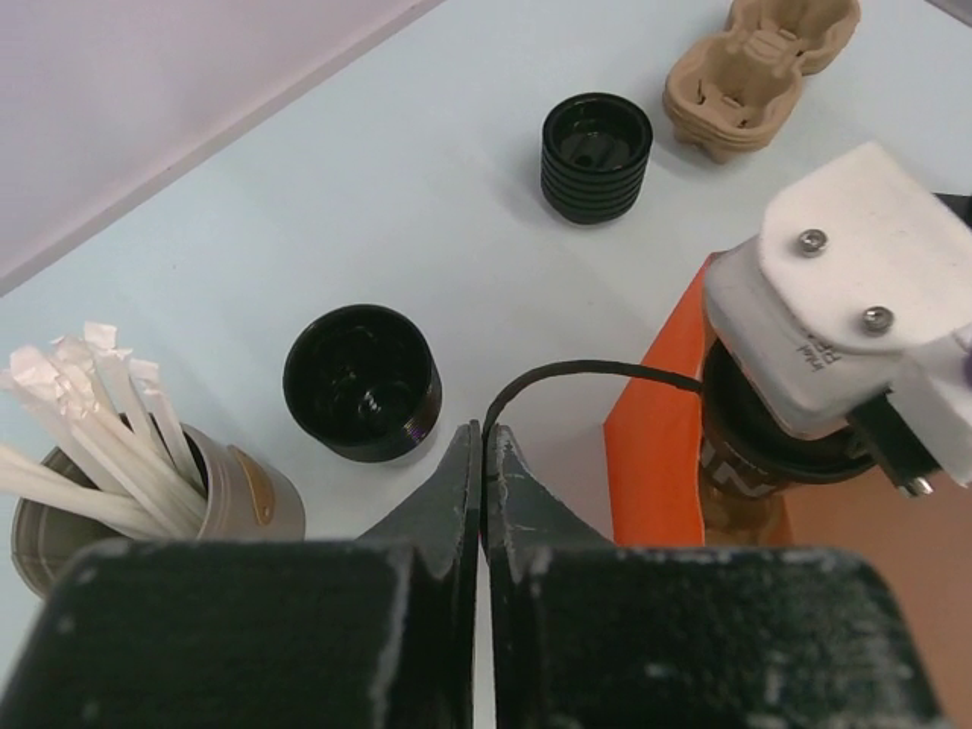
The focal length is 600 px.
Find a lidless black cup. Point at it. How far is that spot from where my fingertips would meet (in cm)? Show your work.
Where the fingertips would meet: at (483, 439), depth ≈ 14.9 cm
Lidless black cup: at (362, 386), depth ≈ 42.7 cm
Forward = object depth - fingertip depth = 42.7 - 14.9 = 27.8 cm
Right of the fingertips ≈ -9.1 cm
Down from the fingertips ≈ -0.5 cm
Distance = √(forward² + right² + down²) = √(27.8² + (-9.1)² + (-0.5)²) = 29.3 cm
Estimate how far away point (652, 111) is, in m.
0.584
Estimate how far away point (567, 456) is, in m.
0.470
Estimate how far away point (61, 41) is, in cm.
45.3
